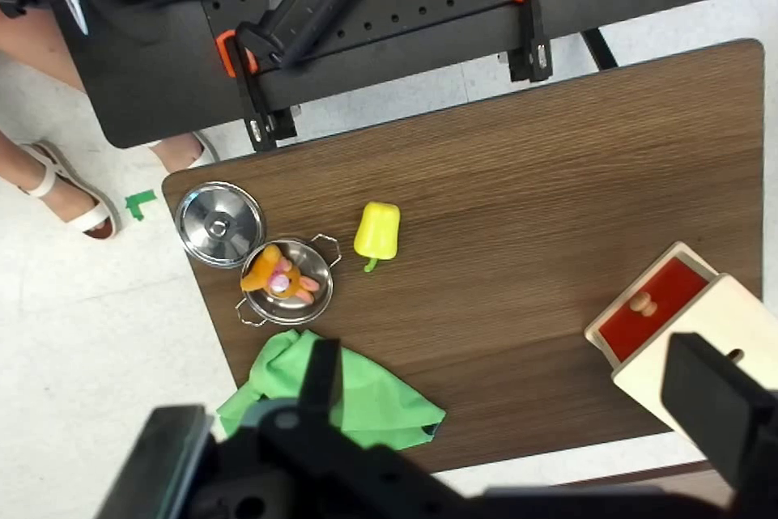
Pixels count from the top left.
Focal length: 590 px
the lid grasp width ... 9.0 cm
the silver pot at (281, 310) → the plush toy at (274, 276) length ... 6.3 cm
